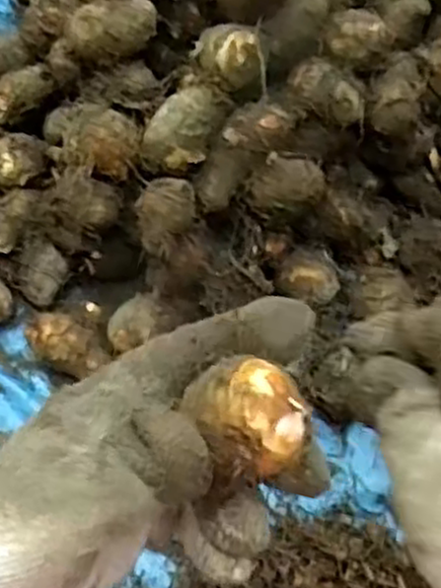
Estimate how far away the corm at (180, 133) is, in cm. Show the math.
Endpoints: (205, 84), (160, 172)
True size ≈ 6.4 cm
Size in pixels = √((205 - 160)² + (172 - 84)²) = 99 px
Focal length ≈ 770 px
Distance from the camera = focal length × true size / size in pixels = 770 × 6.4 / 99 = 49.8 cm
